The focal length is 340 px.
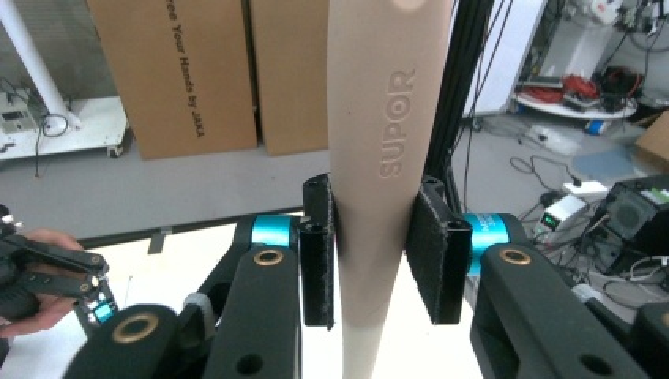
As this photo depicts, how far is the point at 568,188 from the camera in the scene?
5.658 feet

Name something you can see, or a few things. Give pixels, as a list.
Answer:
- handle [385, 158]

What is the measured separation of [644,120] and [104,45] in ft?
10.56

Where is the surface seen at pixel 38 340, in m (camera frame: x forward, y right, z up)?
(0.426, -0.370, -0.189)

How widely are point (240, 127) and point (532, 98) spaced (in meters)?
2.00

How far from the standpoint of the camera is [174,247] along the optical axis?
22.44 inches

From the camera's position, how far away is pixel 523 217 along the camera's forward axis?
64.74 inches

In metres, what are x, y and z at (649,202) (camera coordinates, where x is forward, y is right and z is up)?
(1.154, 1.067, -0.047)

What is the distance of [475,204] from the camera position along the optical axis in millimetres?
1723

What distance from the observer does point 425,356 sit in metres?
0.42

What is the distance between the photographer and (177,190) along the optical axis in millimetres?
1721

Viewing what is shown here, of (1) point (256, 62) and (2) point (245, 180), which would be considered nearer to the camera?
(1) point (256, 62)

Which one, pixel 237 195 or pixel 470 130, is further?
pixel 470 130

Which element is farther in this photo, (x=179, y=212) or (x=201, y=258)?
(x=179, y=212)

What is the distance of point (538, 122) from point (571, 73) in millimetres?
413

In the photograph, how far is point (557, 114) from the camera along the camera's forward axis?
2.52m

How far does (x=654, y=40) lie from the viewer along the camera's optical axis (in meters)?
2.46

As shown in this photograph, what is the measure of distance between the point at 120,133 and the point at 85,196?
0.46 metres
